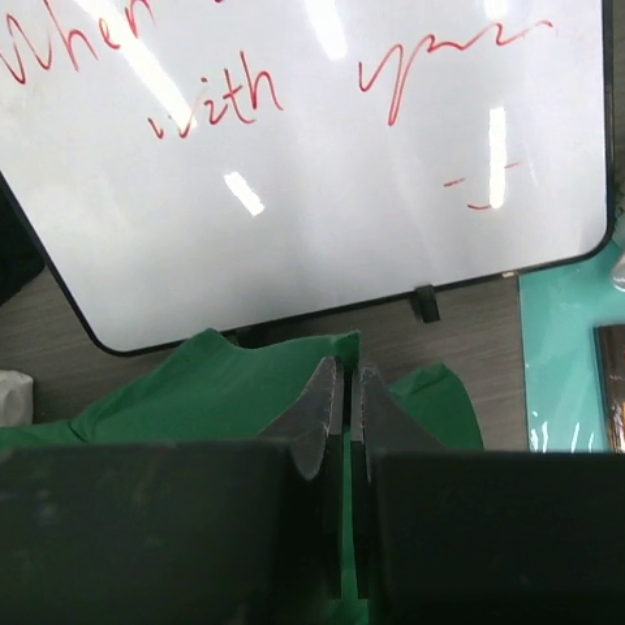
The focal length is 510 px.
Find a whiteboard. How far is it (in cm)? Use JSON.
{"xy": [218, 163], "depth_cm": 35.1}
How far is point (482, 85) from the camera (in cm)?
32.2
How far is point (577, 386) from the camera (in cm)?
39.3
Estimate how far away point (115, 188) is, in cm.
36.0
